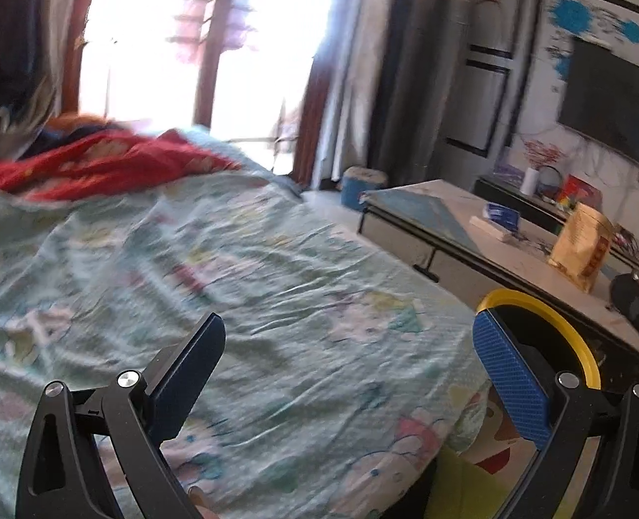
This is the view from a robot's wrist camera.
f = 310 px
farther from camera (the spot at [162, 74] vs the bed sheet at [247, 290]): The spot at [162, 74]
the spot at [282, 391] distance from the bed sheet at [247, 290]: 13cm
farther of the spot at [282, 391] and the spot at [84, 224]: The spot at [84, 224]
